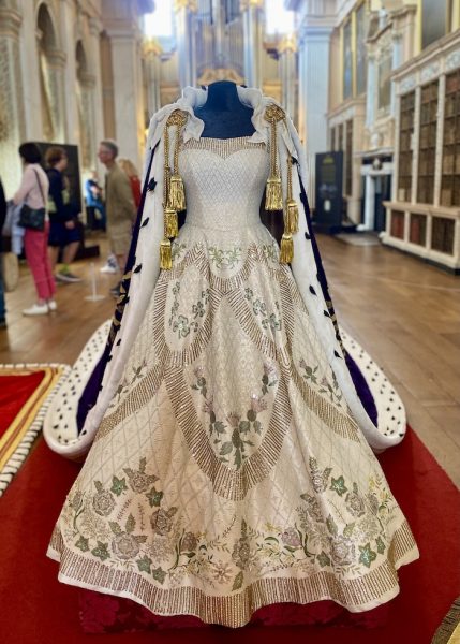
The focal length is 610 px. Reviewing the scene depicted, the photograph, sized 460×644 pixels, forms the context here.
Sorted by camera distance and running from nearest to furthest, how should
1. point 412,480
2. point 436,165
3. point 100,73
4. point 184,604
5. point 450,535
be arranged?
1. point 184,604
2. point 450,535
3. point 412,480
4. point 436,165
5. point 100,73

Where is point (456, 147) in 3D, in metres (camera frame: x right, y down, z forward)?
(2.76, -2.13, 7.46)

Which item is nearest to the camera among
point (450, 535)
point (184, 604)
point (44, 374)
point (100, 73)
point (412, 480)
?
point (184, 604)

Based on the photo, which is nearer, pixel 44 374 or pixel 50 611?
pixel 50 611

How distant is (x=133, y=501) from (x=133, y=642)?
0.37 m

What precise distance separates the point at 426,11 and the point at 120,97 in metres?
8.71

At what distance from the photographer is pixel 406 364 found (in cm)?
389

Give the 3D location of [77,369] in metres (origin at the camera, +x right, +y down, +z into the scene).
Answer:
(-0.88, 0.28, 3.53)

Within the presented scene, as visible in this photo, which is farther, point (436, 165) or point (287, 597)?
point (436, 165)

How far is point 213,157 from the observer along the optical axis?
184cm

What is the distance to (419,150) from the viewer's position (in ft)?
29.0

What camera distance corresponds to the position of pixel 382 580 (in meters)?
1.49

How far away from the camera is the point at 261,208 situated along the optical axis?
2.07 m

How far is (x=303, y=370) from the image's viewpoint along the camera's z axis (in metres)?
1.73

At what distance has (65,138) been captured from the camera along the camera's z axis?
11.5m

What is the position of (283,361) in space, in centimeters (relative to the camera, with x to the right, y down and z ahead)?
(15, 11, 169)

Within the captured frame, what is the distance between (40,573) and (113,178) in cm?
433

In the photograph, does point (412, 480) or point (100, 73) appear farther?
point (100, 73)

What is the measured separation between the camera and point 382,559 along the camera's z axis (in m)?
1.52

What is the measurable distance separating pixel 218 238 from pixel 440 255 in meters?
6.65

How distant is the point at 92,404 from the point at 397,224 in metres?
8.53

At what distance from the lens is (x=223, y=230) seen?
6.12ft

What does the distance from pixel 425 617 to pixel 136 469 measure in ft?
2.92
